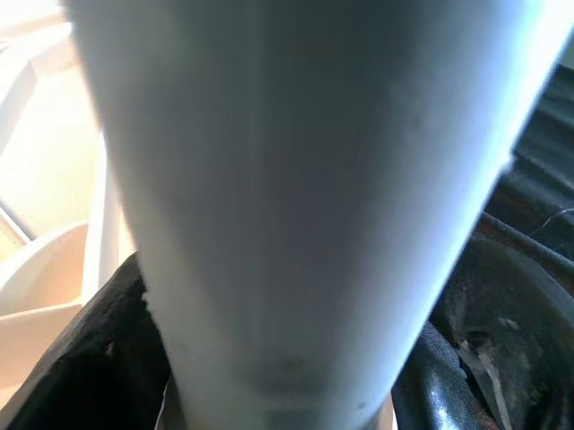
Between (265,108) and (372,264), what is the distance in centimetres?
2.7

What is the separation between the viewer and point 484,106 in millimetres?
65

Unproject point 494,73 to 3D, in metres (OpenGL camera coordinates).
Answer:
(0.037, 0.024, -0.062)

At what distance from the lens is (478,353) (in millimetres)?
64

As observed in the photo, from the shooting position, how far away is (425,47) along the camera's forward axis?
43 mm

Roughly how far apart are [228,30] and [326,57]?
1.3 cm

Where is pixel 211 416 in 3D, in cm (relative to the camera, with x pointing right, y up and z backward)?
(-1.3, -3.7, -6.4)

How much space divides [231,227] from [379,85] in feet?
0.090

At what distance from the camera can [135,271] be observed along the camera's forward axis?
68 mm

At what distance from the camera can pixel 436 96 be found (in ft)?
0.150

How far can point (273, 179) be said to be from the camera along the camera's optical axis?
47mm

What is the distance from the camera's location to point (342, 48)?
42mm

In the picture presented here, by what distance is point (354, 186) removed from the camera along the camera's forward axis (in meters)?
0.047

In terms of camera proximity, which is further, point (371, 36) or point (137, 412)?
point (137, 412)

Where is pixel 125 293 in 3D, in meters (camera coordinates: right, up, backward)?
(-0.029, -0.015, -0.064)

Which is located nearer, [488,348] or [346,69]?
[346,69]

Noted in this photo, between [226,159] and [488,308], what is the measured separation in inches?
2.04

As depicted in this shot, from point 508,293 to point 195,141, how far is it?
5.7 cm

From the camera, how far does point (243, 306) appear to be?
5.7cm
